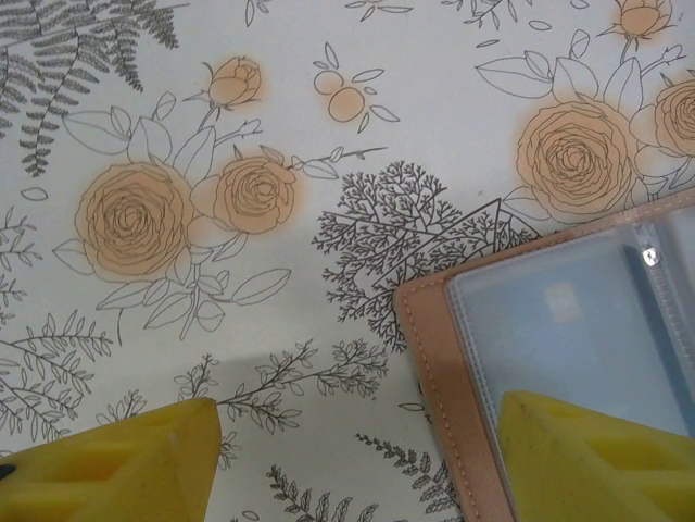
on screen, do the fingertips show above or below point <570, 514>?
Above.
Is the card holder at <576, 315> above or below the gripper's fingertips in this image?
Above.
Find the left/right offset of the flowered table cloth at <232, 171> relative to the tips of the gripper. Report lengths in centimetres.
Left 4.2 centimetres.
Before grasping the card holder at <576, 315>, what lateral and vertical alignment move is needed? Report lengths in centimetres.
Right 6.3 centimetres and up 0.4 centimetres.
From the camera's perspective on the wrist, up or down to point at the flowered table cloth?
Up.
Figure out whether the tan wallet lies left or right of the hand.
Right.
